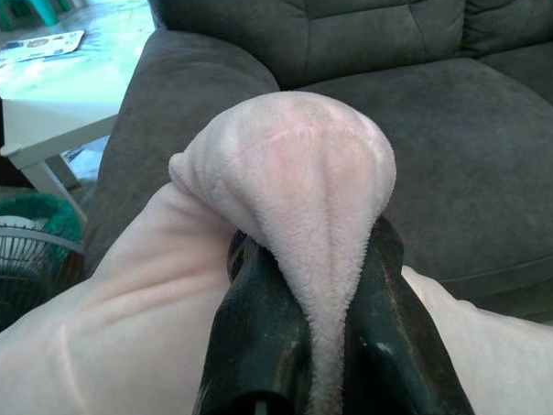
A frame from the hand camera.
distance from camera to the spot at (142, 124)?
0.476 metres.
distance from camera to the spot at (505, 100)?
0.647 metres.
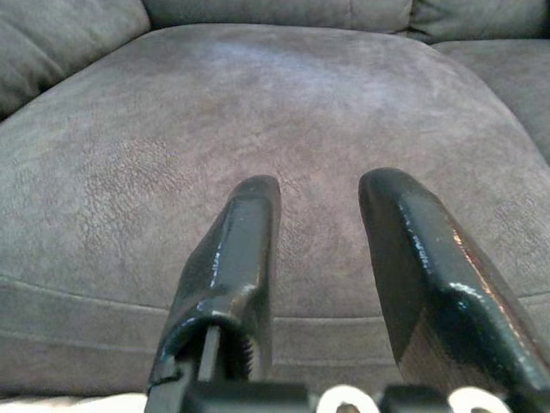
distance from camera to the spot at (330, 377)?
0.247 metres.
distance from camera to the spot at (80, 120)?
0.278 metres.
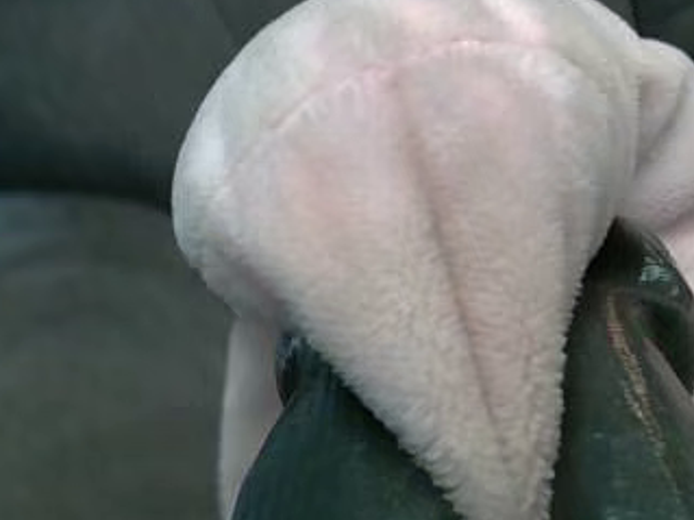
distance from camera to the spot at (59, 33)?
0.731 metres.
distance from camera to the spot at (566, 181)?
0.065 metres.
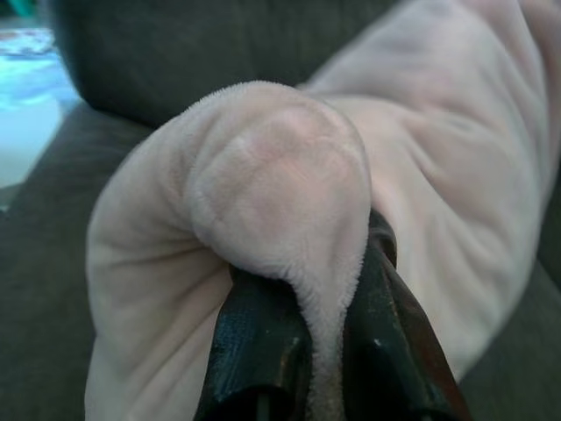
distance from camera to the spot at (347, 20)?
0.540 metres.
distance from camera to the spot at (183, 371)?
0.104 metres.
